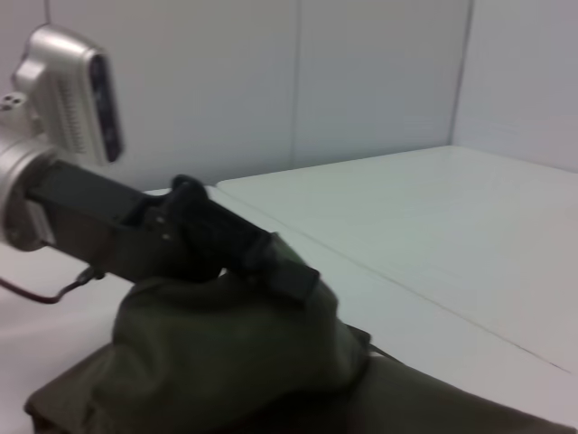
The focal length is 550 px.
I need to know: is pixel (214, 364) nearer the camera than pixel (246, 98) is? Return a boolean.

True

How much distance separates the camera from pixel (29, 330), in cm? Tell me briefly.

Close to 45.7 centimetres.

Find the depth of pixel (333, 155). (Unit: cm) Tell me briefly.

Maybe 107.5 centimetres.

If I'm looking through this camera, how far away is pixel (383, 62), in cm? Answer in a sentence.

It's roughly 106.0 centimetres from the lens.

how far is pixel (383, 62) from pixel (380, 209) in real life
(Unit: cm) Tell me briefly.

39.8 centimetres or so.

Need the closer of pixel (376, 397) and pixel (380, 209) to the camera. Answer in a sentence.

Pixel (376, 397) sits closer.

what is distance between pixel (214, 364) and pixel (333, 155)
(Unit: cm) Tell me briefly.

approx 80.6 centimetres

